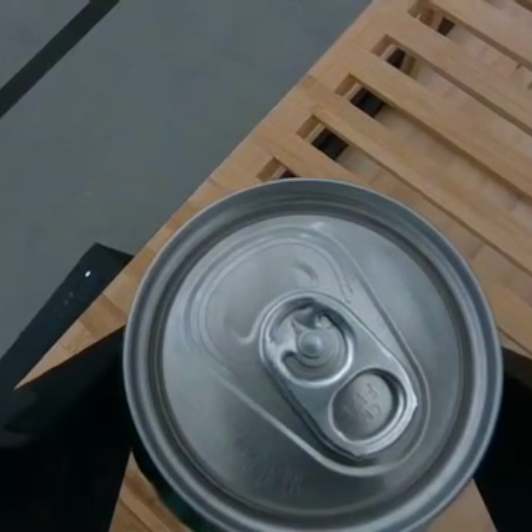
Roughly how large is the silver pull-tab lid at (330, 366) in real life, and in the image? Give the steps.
Actual size ~ 2.5 cm
Edges: (276, 304), (394, 440)
Size in the image = sqrt((394 - 276)**2 + (440 - 304)**2) = 180 px
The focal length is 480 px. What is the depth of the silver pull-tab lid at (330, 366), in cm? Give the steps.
Distance = focal length * actual size / size in the image = 480 * 2.5 / 180 = 6.7 cm
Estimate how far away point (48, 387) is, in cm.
7.2
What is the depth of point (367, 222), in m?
0.077
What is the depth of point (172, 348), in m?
0.071
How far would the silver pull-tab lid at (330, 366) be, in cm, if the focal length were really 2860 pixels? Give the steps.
Distance = focal length * actual size / size in the image = 2860 * 2.5 / 180 = 39.7 cm
